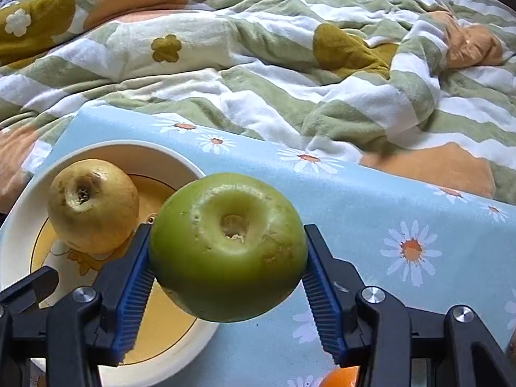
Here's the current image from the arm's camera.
### Would you say the green apple seen at column 229, row 239 is wider than 3 centimetres? Reply YES or NO.
YES

### please estimate depth for the striped quilt seen at column 296, row 41
Use a full sentence.
Along the camera's viewing axis, the striped quilt seen at column 296, row 41 is 59.4 centimetres out.

### Depth of the green apple seen at column 229, row 239 from the viewer? Use a full sentence.
The camera sees the green apple seen at column 229, row 239 at a depth of 8.8 centimetres.

### I need the actual distance from the striped quilt seen at column 296, row 41 to the green apple seen at column 229, row 239, not the on-screen one. Use a full sentence.
As the crow flies, the striped quilt seen at column 296, row 41 to the green apple seen at column 229, row 239 is 57.7 centimetres.

